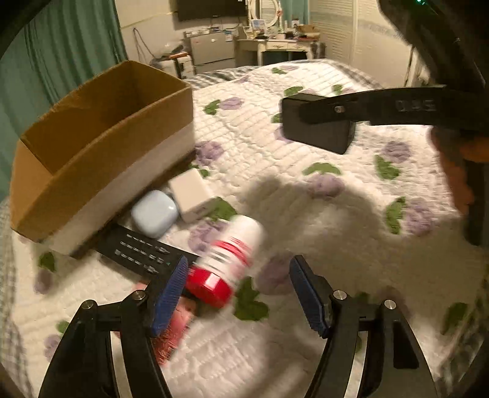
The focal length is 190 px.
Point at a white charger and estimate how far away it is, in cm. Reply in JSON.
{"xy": [196, 200], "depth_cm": 19.2}
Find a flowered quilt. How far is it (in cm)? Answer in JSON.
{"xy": [370, 216], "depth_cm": 16.6}
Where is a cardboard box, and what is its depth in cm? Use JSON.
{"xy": [118, 132], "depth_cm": 11.9}
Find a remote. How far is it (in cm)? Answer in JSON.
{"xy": [136, 252], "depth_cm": 16.4}
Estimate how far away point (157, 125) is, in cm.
14.4
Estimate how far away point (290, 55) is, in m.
1.551
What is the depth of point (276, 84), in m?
0.311
